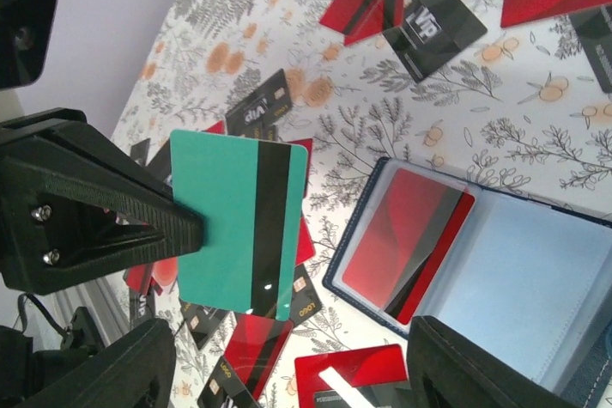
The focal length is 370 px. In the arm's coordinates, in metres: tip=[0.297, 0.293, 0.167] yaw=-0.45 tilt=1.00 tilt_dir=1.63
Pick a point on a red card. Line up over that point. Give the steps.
Red card: pixel (367, 366)
Where the gripper would land: (465, 345)
Error right in the picture ≈ -0.062 m
Error up in the picture ≈ -0.012 m
Picture right, in the arm's axes = (cos(yaw), sin(yaw)) = (cos(-0.45), sin(-0.45)) = (0.900, -0.435)
Picture up, in the arm's axes = (-sin(yaw), cos(yaw)) = (0.435, 0.900)
Move = error right * picture right + error up * picture up = -0.062 * (0.900, -0.435) + (-0.012) * (0.435, 0.900) = (-0.061, 0.016) m
Target = tip + move = (0.297, 0.293) + (-0.061, 0.016) = (0.236, 0.309) m
Distance to move = sqrt((-0.061)^2 + 0.016^2) = 0.063 m
Lined up before the move (within 0.02 m)? 0.063 >= 0.02, so no
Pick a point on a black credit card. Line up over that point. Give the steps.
Black credit card: pixel (398, 391)
Where the gripper would land: (465, 345)
Error right in the picture ≈ -0.042 m
Error up in the picture ≈ -0.025 m
Picture right, in the arm's axes = (cos(yaw), sin(yaw)) = (cos(-0.45), sin(-0.45)) = (0.900, -0.435)
Picture up, in the arm's axes = (-sin(yaw), cos(yaw)) = (0.435, 0.900)
Move = error right * picture right + error up * picture up = -0.042 * (0.900, -0.435) + (-0.025) * (0.435, 0.900) = (-0.049, -0.004) m
Target = tip + move = (0.297, 0.293) + (-0.049, -0.004) = (0.248, 0.289) m
Distance to move = sqrt((-0.049)^2 + (-0.004)^2) = 0.049 m
Lined up before the move (within 0.02 m)? 0.049 >= 0.02, so no
